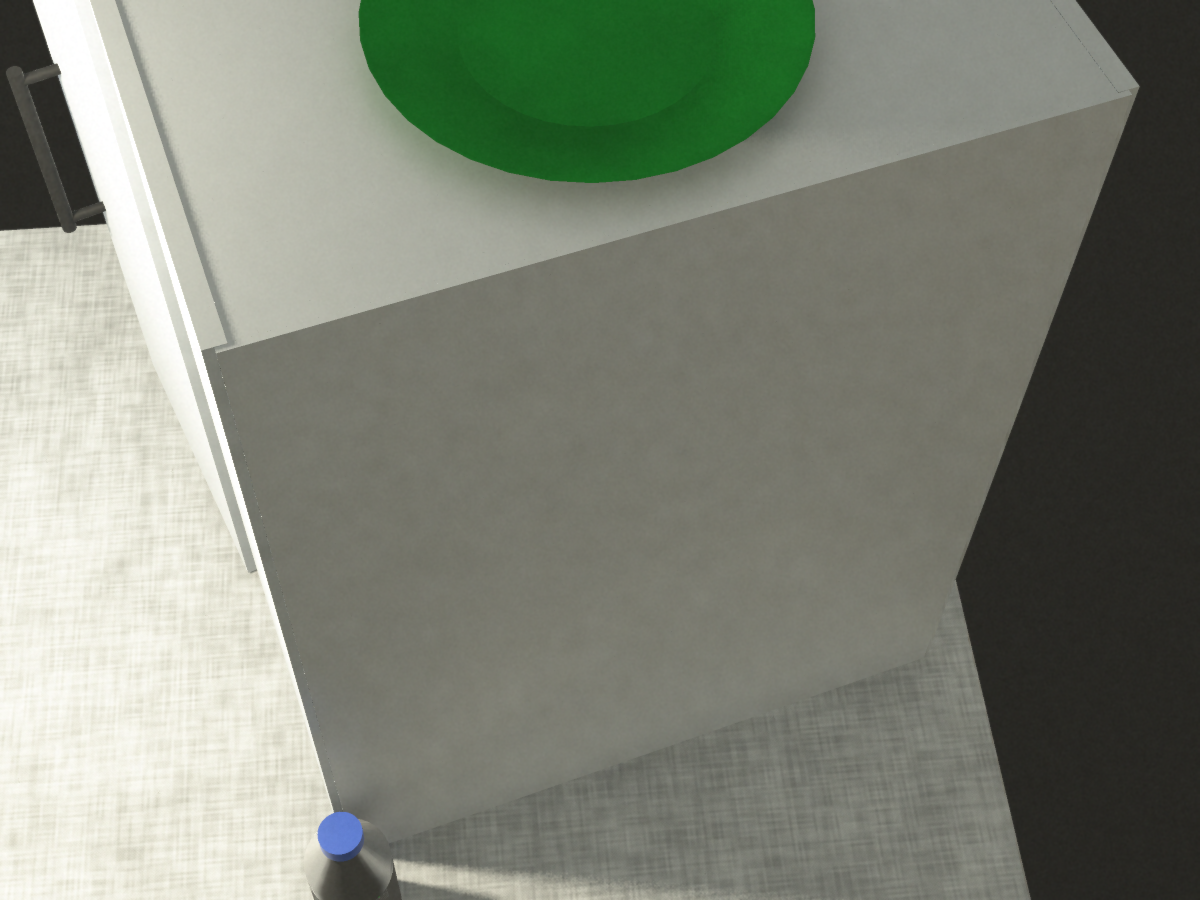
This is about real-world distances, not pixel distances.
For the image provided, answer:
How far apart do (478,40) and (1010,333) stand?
370 millimetres

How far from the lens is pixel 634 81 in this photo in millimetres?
907

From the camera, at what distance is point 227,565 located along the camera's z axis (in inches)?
58.43

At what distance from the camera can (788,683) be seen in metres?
1.386

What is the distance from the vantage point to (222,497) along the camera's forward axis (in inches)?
55.42

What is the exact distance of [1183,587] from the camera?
247.1cm

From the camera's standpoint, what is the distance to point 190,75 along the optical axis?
35.83 inches

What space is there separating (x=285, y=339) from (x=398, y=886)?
23.15 inches

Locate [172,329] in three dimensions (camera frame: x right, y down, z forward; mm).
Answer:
(-290, -82, 1211)

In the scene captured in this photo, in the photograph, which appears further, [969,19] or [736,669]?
[736,669]

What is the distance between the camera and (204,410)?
4.206ft

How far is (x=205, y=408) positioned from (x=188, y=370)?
0.049m

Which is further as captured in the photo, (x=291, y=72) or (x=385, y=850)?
(x=385, y=850)

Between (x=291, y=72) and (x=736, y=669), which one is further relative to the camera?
(x=736, y=669)

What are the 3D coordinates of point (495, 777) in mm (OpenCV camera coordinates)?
(-78, 244, 1326)

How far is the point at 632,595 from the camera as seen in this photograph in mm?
1166

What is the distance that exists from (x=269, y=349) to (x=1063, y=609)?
1.825m

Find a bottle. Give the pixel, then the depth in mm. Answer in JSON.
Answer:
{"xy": [350, 861], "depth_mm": 1197}
